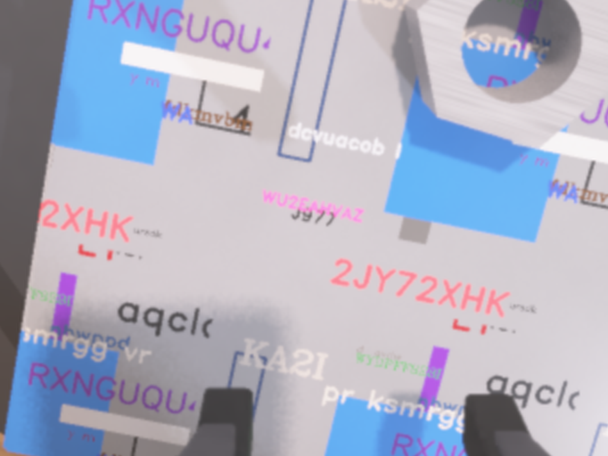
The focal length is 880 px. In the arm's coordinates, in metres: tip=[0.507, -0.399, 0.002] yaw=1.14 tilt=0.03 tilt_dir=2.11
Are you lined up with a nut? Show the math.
Nut: at (567, 57)
Spot straight below the gripper: (339, 299)
Gap right in the picture ≈ 0.038 m
Gap up in the picture ≈ 0.051 m
Picture right, in the arm's axes = (cos(yaw), sin(yaw)) = (cos(1.14), sin(1.14)) = (0.418, 0.909)
Picture up, in the arm's axes = (-sin(yaw), cos(yaw)) = (-0.909, 0.418)
Move = gap right × picture right + gap up × picture up = 0.038 × (0.418, 0.909) + 0.051 × (-0.909, 0.418) = (-0.030, 0.056) m
New position = tip + move = (0.507, -0.399) + (-0.030, 0.056) = (0.477, -0.343) m
Length of the move = √((-0.030)² + 0.056²) = 0.064 m
Lined up (within 0.02 m)? 0.064 ≥ 0.02, so no
